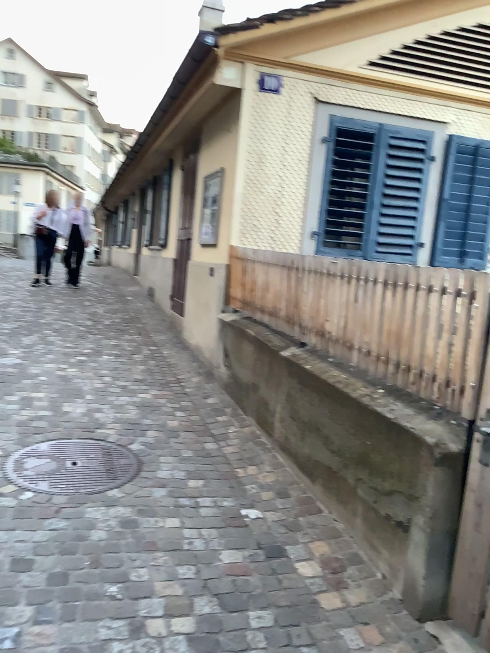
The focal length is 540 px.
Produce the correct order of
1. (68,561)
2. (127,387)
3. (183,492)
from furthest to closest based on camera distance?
(127,387), (183,492), (68,561)

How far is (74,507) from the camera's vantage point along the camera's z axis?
259 centimetres

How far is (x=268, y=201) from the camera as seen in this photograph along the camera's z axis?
4.96 m

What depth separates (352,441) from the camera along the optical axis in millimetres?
2662

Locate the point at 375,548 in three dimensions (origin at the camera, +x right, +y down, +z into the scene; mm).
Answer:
(590, 1031, 2443)

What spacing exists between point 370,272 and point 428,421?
84 centimetres

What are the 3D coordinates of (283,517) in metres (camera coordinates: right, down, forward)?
(0.20, 1.00, 2.72)

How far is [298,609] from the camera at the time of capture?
2.07 meters

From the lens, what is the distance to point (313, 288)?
335cm

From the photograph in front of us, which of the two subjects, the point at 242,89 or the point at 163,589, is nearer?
the point at 163,589

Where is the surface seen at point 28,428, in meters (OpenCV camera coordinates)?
(-1.37, 0.69, 3.44)

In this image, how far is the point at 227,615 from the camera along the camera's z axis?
1.99 metres

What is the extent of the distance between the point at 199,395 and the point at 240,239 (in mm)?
1437

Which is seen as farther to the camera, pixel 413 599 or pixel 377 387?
pixel 377 387

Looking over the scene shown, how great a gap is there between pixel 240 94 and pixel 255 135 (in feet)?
1.25

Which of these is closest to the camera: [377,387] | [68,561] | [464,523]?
[464,523]

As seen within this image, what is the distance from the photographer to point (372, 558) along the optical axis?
2.42 m

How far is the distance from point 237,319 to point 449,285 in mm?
2591

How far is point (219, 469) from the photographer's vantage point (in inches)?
126

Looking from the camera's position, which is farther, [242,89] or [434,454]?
[242,89]

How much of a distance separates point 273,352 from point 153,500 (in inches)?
53.4

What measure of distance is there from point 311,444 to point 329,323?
2.28 feet

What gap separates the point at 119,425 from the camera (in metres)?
3.70
